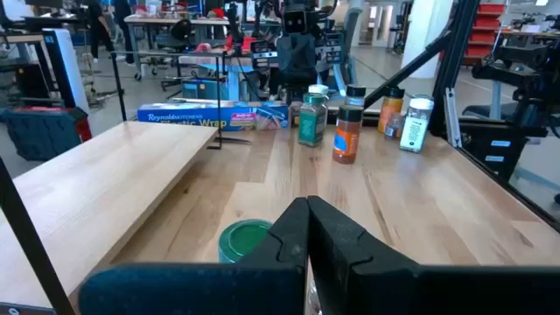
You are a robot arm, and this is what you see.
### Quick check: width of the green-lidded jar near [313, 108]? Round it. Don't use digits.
two inches

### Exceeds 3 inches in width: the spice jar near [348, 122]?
nope

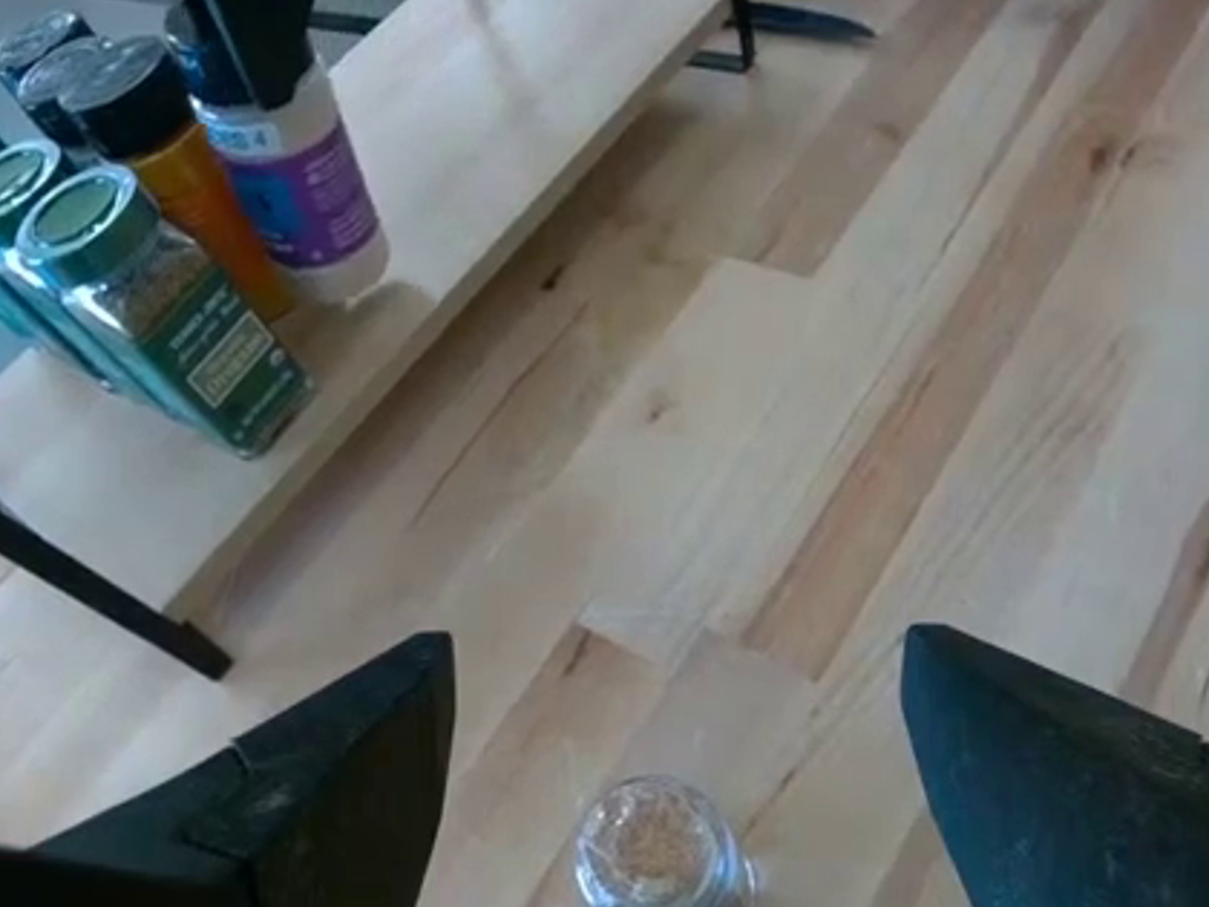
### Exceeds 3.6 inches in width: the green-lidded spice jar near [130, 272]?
nope

